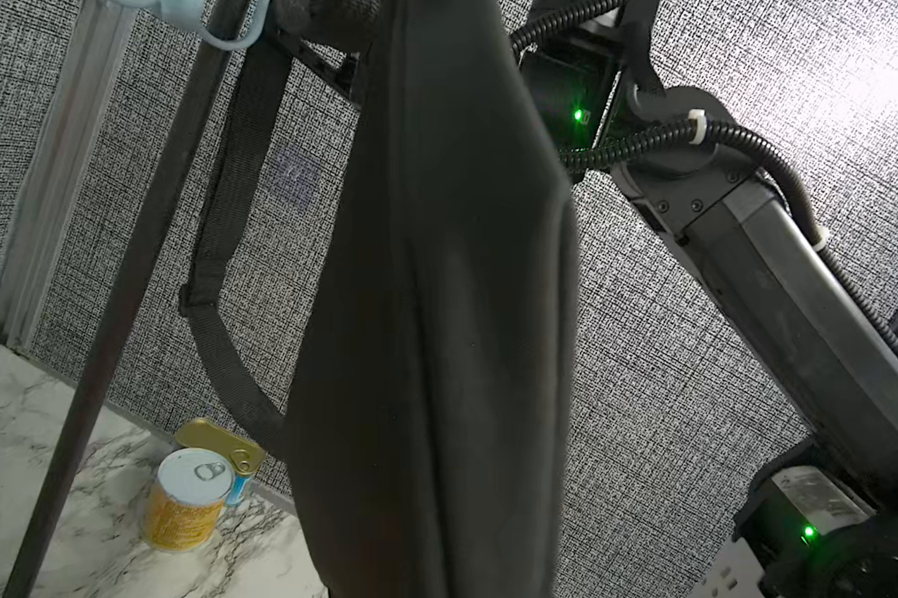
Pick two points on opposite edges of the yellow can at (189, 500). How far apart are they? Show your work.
Real size ≈ 6.8 cm
Endpoints: (152, 488), (220, 511)
Size in pixels = √((220 − 152)² + (511 − 488)²) = 72 px
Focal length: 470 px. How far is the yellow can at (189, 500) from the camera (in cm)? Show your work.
Depth = focal length × real size ÷ size in pixels = 470 × 6.8 ÷ 72 = 44.4 cm
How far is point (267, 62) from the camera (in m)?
0.27
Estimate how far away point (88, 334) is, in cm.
63.6
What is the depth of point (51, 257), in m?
0.61
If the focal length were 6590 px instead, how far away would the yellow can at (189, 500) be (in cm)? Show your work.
Depth = focal length × real size ÷ size in pixels = 6590 × 6.8 ÷ 72 = 622.4 cm
